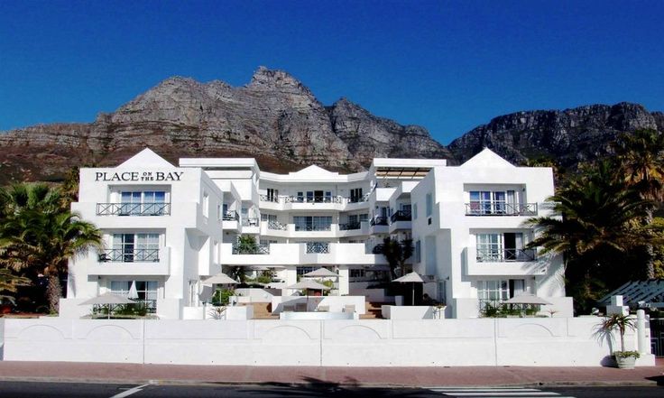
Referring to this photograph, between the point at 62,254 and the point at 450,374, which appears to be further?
the point at 62,254

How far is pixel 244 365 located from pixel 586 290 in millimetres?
19079

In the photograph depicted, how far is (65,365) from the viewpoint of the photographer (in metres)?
22.3

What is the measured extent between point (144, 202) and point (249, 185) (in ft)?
48.6

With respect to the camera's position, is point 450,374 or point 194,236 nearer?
point 450,374

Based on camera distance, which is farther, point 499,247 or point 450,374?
point 499,247

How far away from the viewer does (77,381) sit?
19625 millimetres

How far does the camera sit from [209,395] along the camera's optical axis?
677 inches

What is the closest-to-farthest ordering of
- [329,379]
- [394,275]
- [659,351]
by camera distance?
[329,379] → [659,351] → [394,275]

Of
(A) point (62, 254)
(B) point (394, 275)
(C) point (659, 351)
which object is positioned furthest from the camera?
(B) point (394, 275)

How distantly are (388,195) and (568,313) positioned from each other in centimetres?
1886

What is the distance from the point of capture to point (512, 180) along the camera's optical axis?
3556cm

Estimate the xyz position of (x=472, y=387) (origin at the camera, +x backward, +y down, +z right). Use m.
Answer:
(-19.36, 5.68, 4.23)

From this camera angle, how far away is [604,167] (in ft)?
122

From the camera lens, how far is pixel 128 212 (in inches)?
1379

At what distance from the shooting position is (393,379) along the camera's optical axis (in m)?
20.2

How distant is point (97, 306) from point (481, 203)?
69.1 feet

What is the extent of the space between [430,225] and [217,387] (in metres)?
20.3

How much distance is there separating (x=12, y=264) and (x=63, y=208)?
4858 millimetres

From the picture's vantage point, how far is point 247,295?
4228cm

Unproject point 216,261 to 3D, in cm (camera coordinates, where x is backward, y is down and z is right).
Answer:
(-4194, 407, -751)

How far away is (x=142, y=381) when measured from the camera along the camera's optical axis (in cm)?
1959

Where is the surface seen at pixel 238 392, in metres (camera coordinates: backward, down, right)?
(-18.00, 5.41, -2.62)
